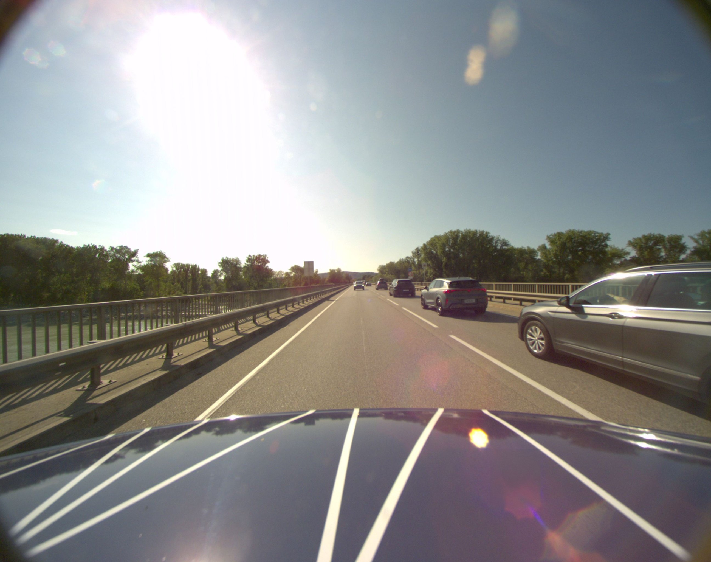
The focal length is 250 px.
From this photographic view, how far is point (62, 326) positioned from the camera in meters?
4.02

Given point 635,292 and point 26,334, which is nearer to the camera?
point 635,292

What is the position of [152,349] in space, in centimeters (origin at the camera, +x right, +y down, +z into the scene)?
(-332, 107, 406)

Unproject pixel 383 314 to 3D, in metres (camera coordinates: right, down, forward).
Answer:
(1.29, 1.51, 12.26)

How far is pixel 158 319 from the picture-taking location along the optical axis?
593 cm

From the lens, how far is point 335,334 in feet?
26.1

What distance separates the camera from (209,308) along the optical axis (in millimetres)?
7991

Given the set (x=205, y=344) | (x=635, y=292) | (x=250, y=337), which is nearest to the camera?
(x=635, y=292)

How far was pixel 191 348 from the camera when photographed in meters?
5.94

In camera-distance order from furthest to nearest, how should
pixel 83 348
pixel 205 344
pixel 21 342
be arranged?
pixel 205 344 → pixel 83 348 → pixel 21 342

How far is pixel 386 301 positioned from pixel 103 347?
16347 millimetres

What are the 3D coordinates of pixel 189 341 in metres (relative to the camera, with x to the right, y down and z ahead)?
(-3.25, 1.12, 4.84)

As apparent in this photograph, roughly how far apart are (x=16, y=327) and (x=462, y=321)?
1064 cm

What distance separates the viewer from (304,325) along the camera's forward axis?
32.4ft

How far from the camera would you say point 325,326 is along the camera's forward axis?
9.33m

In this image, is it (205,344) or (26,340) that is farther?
(205,344)

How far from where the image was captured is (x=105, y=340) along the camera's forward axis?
468cm

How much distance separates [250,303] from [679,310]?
11.7 meters

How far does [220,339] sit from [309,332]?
8.73ft

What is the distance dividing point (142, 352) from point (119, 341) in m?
1.80

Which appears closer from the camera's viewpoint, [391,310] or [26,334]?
[26,334]

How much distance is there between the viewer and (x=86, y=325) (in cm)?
434

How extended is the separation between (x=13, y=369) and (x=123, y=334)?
1605mm
